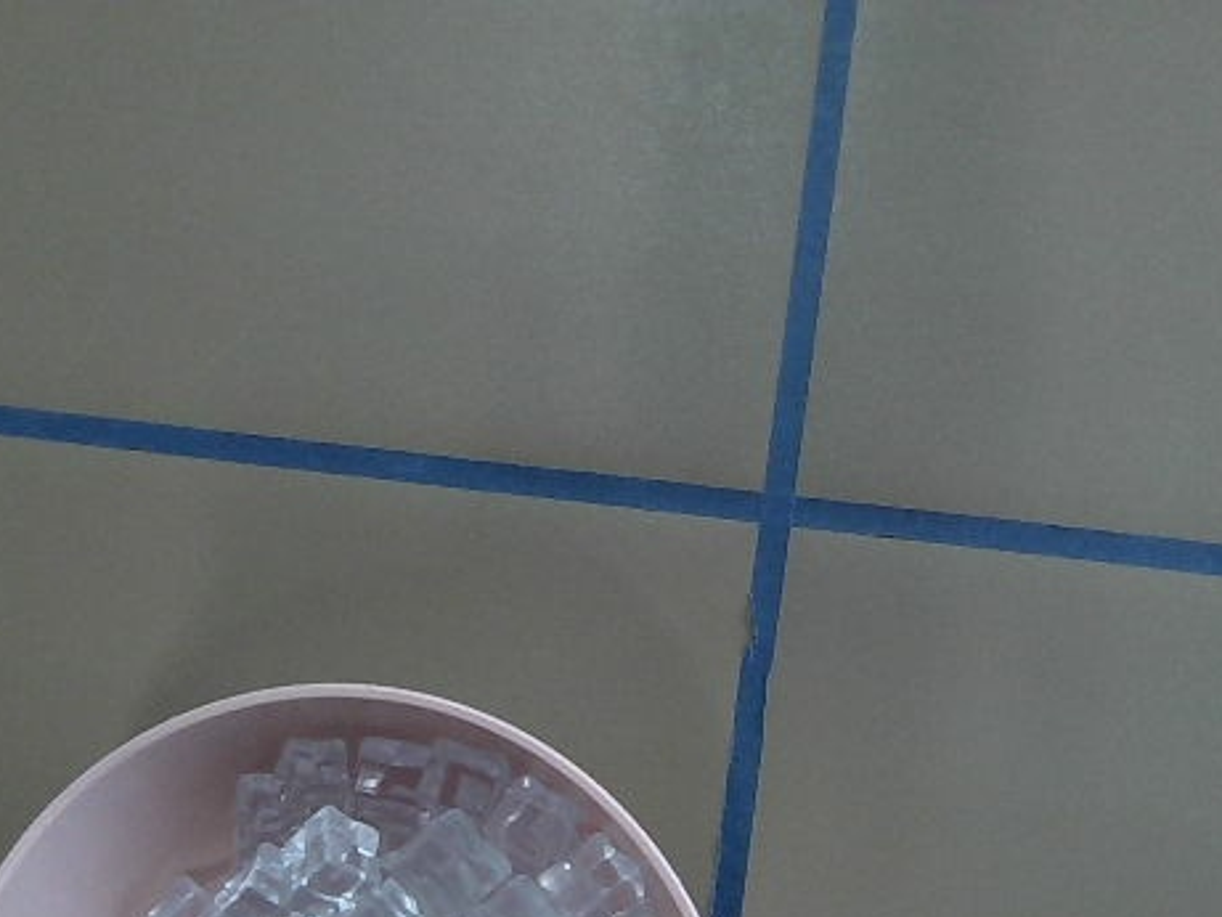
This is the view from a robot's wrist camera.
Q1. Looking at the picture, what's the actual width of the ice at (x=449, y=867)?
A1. 2.5 cm

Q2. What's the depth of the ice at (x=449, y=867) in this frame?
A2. 33.6 cm

